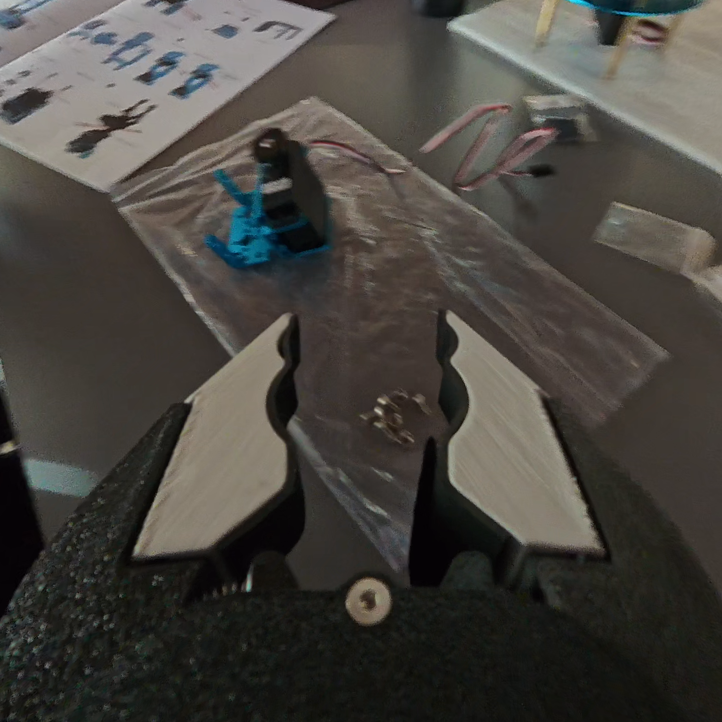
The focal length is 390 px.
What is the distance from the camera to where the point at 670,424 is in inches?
6.95

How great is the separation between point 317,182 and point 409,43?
23.1 cm

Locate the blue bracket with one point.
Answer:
[257, 227]

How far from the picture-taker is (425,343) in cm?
20.4

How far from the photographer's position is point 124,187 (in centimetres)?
27.2

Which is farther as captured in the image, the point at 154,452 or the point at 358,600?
the point at 154,452

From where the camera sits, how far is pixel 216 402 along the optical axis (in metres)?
0.092

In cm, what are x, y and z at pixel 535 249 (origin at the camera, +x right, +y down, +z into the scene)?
(10.6, -6.7, 22.9)

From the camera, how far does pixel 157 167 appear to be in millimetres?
283

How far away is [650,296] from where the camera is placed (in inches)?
8.23

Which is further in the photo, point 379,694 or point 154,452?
point 154,452

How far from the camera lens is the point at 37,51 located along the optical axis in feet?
1.183

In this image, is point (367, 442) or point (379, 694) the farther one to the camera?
point (367, 442)

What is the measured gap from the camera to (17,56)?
1.173 ft

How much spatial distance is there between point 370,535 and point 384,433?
4.4cm

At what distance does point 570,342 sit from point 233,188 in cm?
22.1

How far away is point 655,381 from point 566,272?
75mm

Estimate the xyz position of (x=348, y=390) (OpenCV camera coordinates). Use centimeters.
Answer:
(-0.6, 1.5, 19.4)
